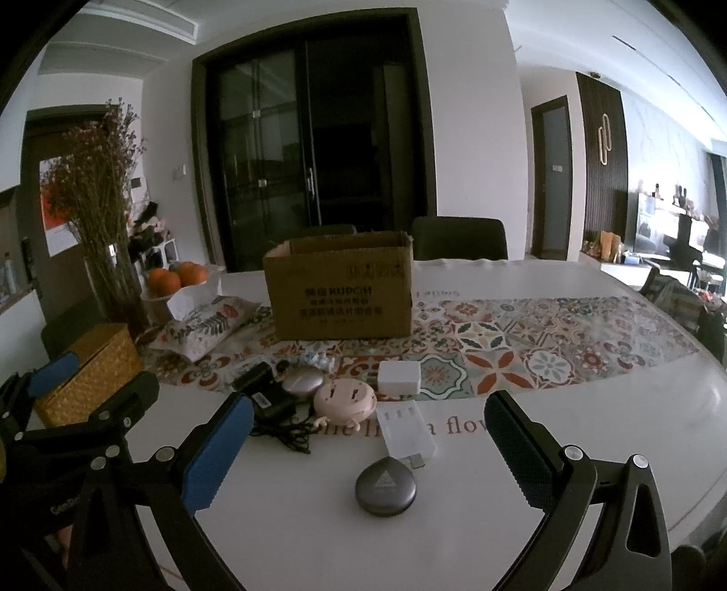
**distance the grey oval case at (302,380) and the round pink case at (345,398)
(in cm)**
7.1 centimeters

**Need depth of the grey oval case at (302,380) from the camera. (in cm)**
33.8 centimeters

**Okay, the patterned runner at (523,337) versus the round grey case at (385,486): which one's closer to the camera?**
the round grey case

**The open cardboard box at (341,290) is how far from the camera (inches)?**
16.5 inches

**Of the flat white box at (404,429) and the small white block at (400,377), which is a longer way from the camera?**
the small white block

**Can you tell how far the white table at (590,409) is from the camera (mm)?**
261 millimeters

